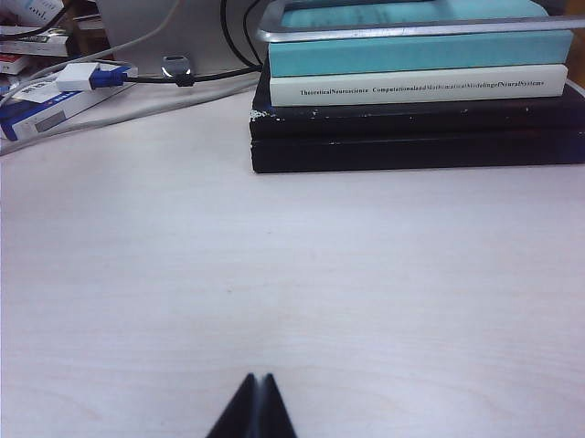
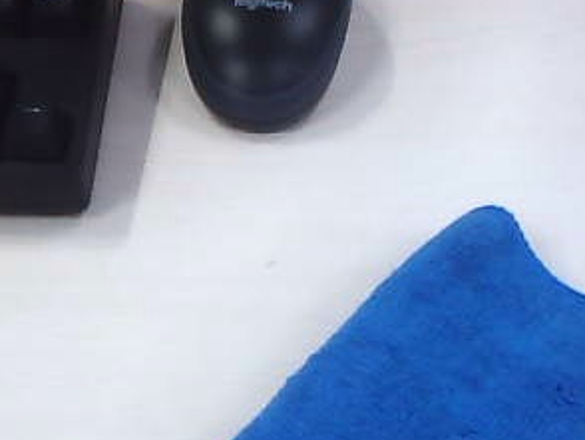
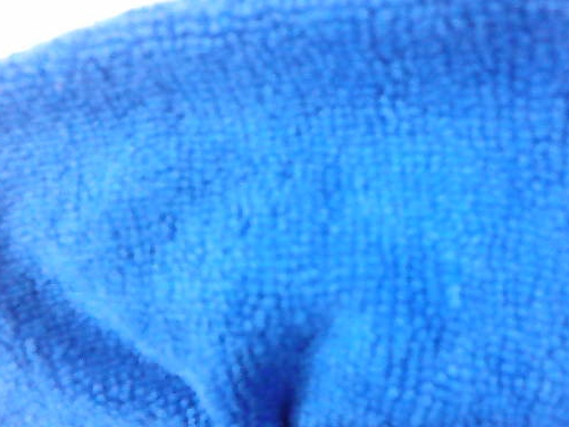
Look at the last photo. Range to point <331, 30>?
7.4 cm.
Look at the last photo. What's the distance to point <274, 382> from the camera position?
8.5 cm.
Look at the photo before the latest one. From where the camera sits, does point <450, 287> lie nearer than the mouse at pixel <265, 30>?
Yes.
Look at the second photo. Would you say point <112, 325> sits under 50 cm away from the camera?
Yes.
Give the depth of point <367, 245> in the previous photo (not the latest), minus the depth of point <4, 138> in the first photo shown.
-18.9 cm.
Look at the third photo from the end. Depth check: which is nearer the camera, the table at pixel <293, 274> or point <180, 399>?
Point <180, 399>.
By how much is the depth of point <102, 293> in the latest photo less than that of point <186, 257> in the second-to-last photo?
18.2 cm.
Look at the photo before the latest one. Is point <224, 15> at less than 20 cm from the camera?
No.
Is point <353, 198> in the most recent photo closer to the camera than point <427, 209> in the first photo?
Yes.
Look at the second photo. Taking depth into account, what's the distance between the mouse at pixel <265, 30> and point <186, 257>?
8.9 cm.
